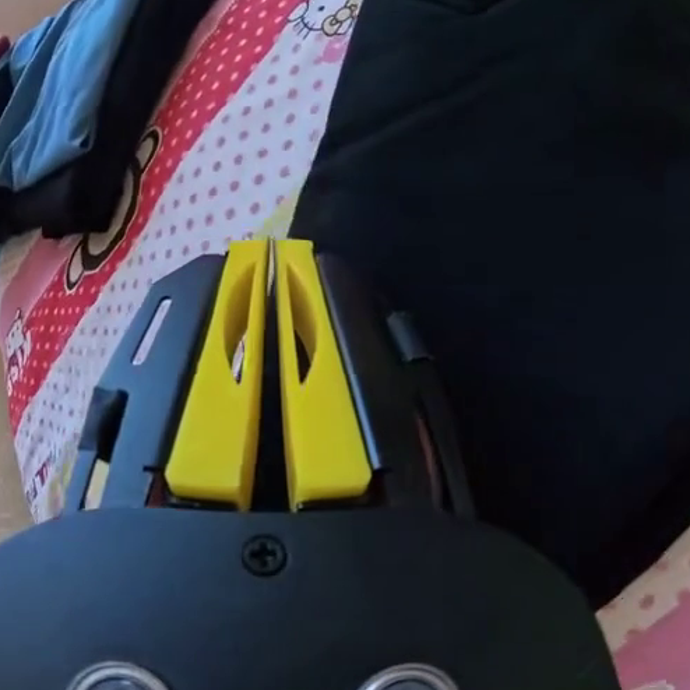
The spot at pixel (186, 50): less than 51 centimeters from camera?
Yes.
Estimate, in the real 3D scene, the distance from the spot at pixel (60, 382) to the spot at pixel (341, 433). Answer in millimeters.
About 409 millimeters apart.
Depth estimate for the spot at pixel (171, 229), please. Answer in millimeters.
Estimated at 290 millimeters.
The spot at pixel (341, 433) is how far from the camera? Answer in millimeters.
I'd say 75 millimeters.
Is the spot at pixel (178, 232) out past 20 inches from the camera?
No.
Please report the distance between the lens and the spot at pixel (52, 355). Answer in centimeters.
The camera is 36.4 centimeters from the spot at pixel (52, 355).
